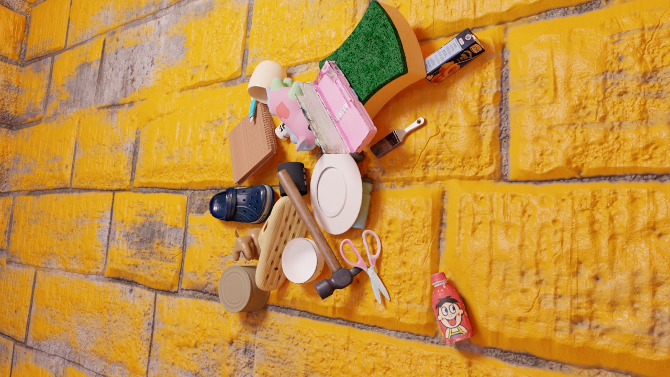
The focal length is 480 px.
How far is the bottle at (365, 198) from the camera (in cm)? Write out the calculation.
Edge pixels: (368, 175), (357, 228)
Real span across the line of sight ~ 12.8 cm
Span in the image = sqrt((368 - 357)**2 + (228 - 175)**2) = 54 px
Distance = focal length * real span / span in the image = 480 * 12.8 / 54 = 113.8 cm
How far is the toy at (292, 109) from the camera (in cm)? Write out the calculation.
Edge pixels: (278, 77), (301, 151)
Real span across the line of sight ~ 19.6 cm
Span in the image = sqrt((301 - 278)**2 + (151 - 77)**2) = 77 px
Distance = focal length * real span / span in the image = 480 * 19.6 / 77 = 122.2 cm
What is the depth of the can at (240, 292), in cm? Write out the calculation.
Edge pixels: (218, 292), (269, 292)
Real span across the line of sight ~ 13.9 cm
Span in the image = 269 - 218 = 51 px
Distance = focal length * real span / span in the image = 480 * 13.9 / 51 = 130.8 cm
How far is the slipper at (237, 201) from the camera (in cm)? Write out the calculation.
Edge pixels: (209, 203), (274, 203)
Real span across the line of sight ~ 18.3 cm
Span in the image = 274 - 209 = 65 px
Distance = focal length * real span / span in the image = 480 * 18.3 / 65 = 135.1 cm
